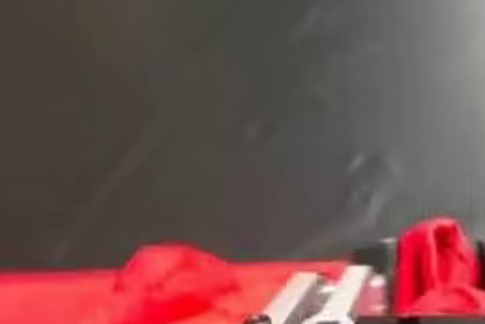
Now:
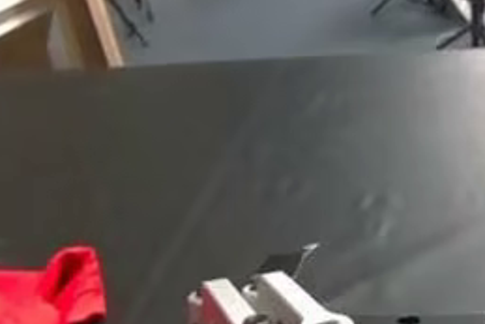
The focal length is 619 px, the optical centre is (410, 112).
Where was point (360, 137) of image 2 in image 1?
[361, 68]
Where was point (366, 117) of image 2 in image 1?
[370, 41]
